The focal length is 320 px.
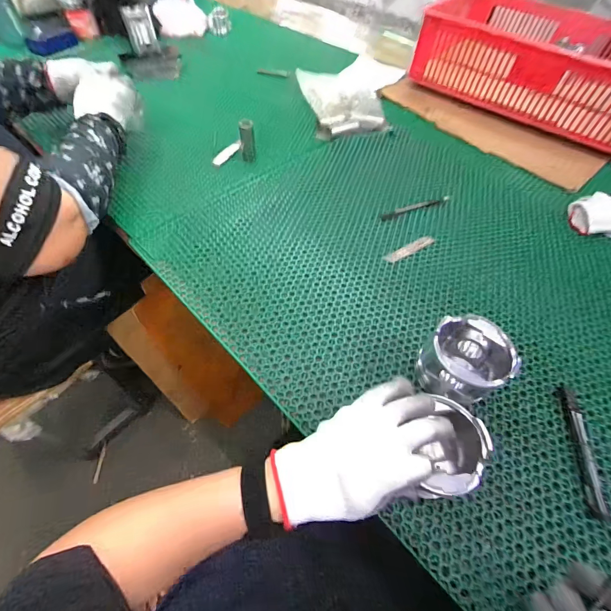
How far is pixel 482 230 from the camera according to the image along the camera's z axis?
0.593 meters

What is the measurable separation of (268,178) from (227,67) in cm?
56.1

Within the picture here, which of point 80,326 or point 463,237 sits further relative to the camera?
point 80,326

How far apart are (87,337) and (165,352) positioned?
22.2cm

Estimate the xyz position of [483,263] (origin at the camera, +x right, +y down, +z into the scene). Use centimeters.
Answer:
(29.8, -7.0, 54.2)

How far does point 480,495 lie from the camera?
35.7cm

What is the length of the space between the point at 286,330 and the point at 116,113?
1.726ft

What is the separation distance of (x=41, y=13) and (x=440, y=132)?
1264 millimetres

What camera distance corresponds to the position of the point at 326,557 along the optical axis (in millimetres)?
393

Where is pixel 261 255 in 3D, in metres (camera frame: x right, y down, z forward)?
(-0.073, -0.083, 0.539)

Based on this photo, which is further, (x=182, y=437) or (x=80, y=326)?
(x=182, y=437)

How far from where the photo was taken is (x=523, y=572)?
32.2 cm

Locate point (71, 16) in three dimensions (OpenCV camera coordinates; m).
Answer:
(-0.693, -0.856, 0.957)

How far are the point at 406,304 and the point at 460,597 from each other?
0.335 meters

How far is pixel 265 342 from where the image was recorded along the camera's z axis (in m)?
0.454

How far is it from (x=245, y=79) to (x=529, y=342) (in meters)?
0.959

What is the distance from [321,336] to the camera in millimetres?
463

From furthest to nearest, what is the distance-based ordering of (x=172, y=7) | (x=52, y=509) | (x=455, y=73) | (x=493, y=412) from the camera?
(x=172, y=7) > (x=52, y=509) > (x=455, y=73) > (x=493, y=412)

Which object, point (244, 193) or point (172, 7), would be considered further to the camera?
point (172, 7)

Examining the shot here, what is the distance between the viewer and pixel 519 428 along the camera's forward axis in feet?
1.302

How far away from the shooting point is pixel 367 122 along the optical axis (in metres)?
0.739

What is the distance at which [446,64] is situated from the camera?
2.591ft

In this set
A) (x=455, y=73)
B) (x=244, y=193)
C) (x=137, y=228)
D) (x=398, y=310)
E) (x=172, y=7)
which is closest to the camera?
(x=398, y=310)
